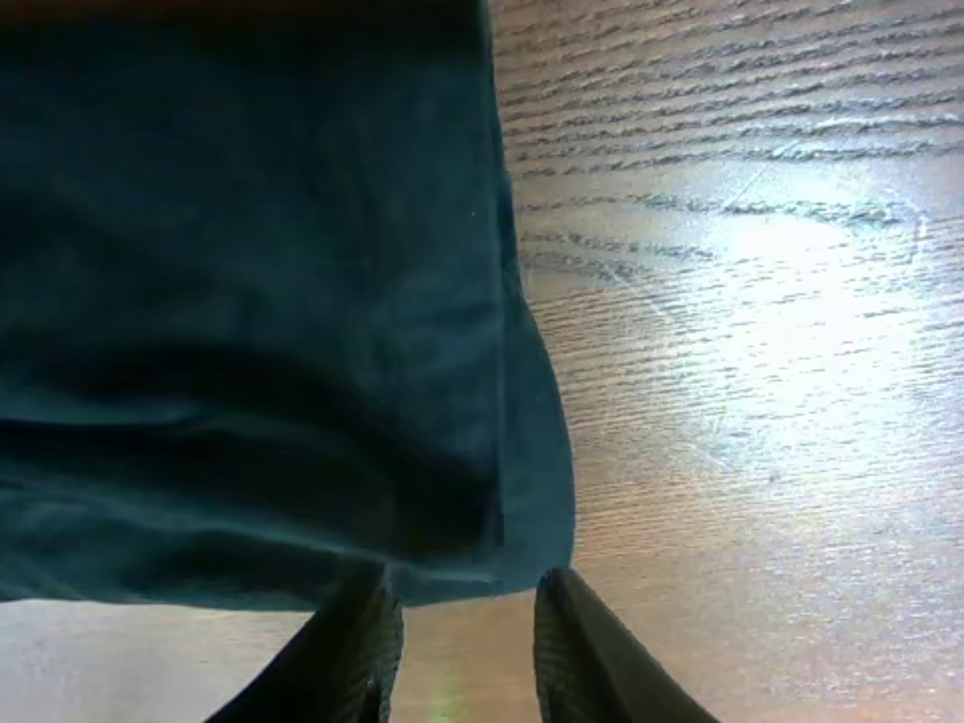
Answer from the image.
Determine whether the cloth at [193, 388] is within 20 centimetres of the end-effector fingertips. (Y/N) Y.
